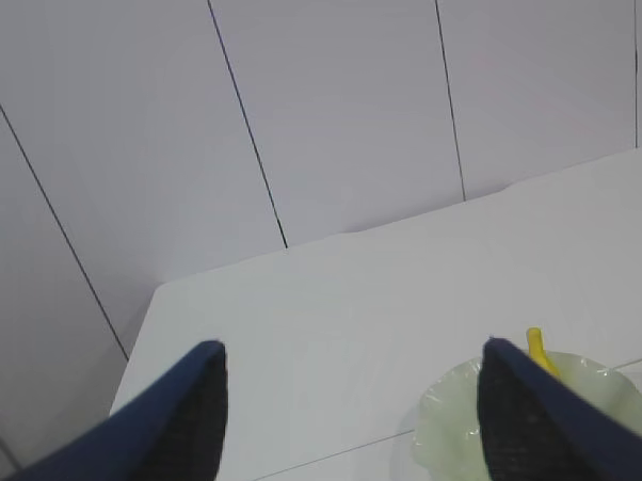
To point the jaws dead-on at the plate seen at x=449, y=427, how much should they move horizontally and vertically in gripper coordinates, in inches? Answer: 4.0 right and 11.3 down
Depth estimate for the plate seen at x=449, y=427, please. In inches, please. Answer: 20.5
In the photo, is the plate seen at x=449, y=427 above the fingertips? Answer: no
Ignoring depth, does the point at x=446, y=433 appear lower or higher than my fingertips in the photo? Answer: lower
